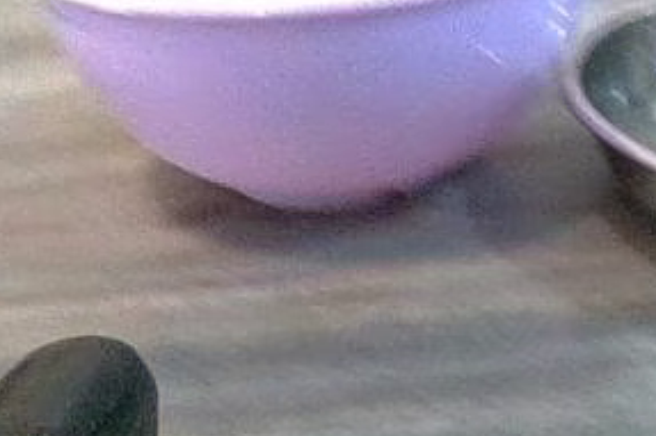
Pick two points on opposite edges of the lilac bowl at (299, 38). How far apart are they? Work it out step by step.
Actual size ≈ 11.8 cm
Opposite edges: (73, 58), (580, 14)
Size in the image = √((580 - 73)² + (58 - 14)²) = 509 px
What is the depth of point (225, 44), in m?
0.18
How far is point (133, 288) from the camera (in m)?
0.22
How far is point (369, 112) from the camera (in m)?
0.20
